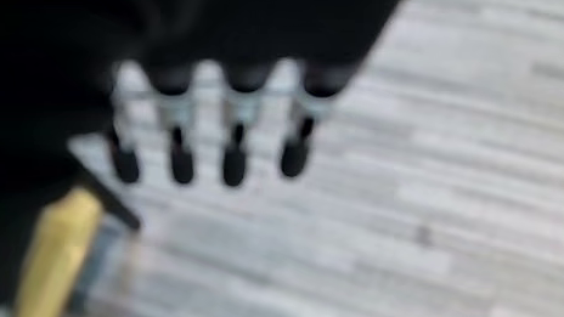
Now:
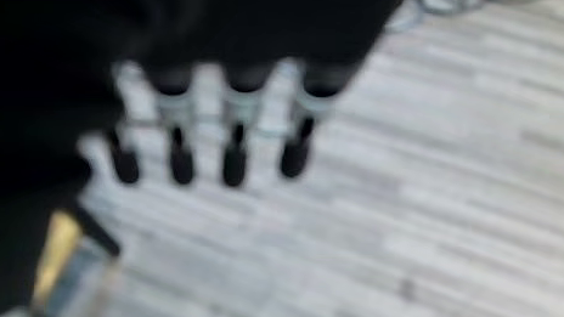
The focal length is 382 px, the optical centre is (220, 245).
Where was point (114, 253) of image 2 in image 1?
[135, 227]
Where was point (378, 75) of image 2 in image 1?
hidden
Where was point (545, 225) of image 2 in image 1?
[559, 159]
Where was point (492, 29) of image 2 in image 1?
out of view
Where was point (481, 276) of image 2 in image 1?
[496, 216]
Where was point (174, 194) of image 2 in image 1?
hidden
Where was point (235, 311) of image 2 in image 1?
[256, 272]
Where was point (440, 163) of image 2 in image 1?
[450, 105]
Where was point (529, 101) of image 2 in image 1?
[539, 32]
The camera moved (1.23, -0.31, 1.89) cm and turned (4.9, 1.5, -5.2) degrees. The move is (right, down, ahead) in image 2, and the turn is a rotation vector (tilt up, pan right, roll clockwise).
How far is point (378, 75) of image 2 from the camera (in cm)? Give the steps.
In image 1: hidden, so can't triangulate
Estimated depth ≈ 76.0 cm
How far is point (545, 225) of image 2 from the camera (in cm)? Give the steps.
In image 1: (559, 159)
Lens distortion: small
Corrected for the turn = (559, 159) rotated by (-4.9, -1.5, 5.2) degrees = (542, 224)
Disparity in x = 542 - 545 = -3 px, too small to triangulate
Estimated depth ≈ 62.5 cm
